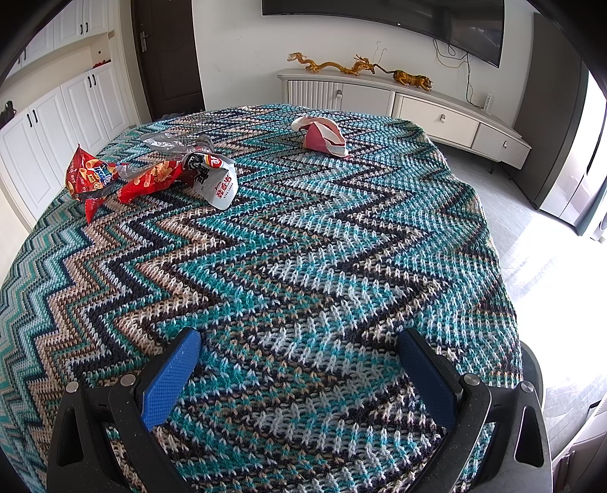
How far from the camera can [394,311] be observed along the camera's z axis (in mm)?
112

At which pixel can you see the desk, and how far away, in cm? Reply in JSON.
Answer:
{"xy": [304, 266], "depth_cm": 13.0}

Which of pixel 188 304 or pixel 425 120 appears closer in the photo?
pixel 188 304

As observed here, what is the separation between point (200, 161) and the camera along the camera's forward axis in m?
0.153

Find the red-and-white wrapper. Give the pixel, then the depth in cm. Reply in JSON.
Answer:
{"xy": [197, 176], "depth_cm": 17.2}

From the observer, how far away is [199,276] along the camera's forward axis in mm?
127

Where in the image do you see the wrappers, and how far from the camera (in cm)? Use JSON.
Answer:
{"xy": [159, 175], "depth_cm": 15.5}

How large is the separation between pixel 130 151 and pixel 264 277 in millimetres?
315

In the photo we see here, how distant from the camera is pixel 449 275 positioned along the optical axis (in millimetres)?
122

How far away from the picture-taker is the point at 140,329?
0.344ft

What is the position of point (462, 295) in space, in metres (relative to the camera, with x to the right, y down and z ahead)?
(0.097, 0.018, 0.114)

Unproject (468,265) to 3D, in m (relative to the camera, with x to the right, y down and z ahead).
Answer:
(0.110, 0.001, 0.124)

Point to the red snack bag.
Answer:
(85, 178)

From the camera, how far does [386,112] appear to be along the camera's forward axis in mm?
1033

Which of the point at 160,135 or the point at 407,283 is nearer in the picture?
the point at 407,283

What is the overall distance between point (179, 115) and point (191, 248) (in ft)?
6.975

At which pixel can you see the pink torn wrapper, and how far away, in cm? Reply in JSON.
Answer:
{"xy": [324, 138], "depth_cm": 18.6}

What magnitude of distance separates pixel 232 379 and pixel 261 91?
5.390ft

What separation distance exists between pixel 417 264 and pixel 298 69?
4.724 feet

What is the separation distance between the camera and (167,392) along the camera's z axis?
0.066 metres

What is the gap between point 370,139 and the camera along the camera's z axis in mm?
228

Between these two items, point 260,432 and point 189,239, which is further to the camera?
point 189,239
